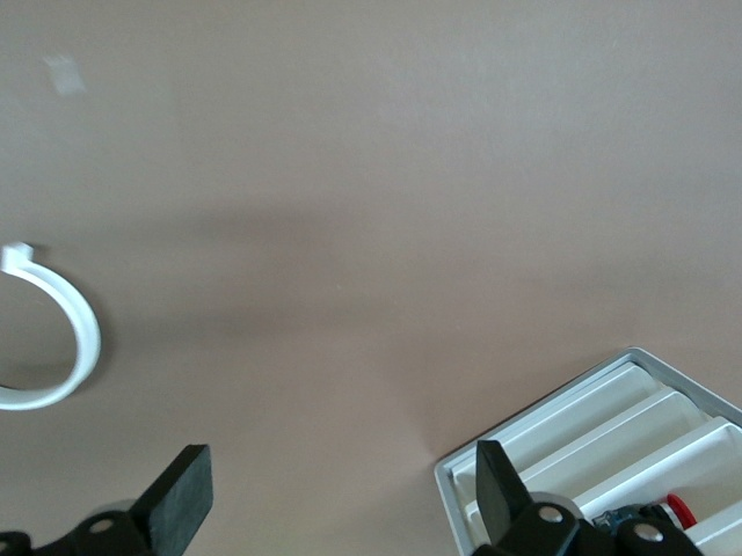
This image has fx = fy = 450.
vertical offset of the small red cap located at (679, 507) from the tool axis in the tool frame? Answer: Down by 15.0 centimeters
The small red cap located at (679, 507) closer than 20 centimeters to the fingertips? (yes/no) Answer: No
